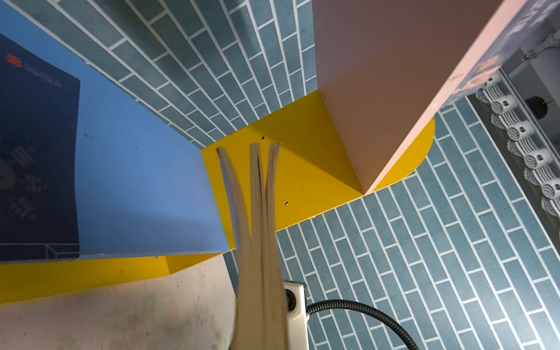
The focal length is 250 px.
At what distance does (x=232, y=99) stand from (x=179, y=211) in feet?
1.404

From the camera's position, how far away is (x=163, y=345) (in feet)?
1.238

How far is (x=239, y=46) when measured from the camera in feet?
1.764

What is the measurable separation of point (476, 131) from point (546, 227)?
274mm

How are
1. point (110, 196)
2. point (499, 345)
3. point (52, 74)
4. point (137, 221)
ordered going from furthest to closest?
point (499, 345)
point (137, 221)
point (110, 196)
point (52, 74)

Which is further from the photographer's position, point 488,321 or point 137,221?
point 488,321

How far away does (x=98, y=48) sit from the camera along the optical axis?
0.410m

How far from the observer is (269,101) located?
76.5 centimetres

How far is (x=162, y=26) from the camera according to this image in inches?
16.93

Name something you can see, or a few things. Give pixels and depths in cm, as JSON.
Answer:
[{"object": "yellow-sided wooden shelf", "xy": [313, 173], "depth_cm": 44.9}]

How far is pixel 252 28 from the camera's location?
1.692ft

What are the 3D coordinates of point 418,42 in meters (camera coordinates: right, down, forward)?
(0.076, -0.068, 0.156)

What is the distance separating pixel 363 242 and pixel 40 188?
2.472 feet

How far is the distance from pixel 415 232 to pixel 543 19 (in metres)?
0.703

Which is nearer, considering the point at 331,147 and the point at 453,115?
the point at 331,147

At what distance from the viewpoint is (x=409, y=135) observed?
21.1 centimetres

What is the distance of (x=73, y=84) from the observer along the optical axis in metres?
0.189

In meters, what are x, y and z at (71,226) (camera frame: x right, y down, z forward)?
(-0.146, 0.034, 0.159)
